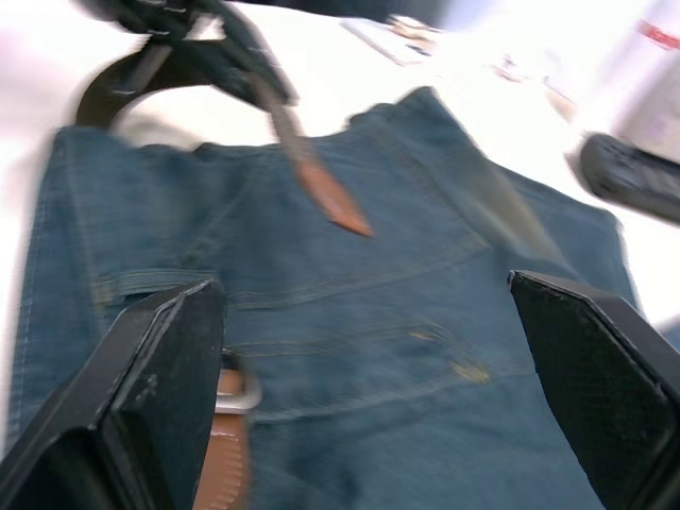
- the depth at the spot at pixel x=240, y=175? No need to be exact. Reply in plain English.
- I'd estimate 27 cm.
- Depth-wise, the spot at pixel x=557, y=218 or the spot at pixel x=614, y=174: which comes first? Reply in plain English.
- The spot at pixel x=557, y=218 is nearer.
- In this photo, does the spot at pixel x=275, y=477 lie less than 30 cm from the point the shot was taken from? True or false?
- true
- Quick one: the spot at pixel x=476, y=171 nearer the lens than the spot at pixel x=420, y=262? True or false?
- false
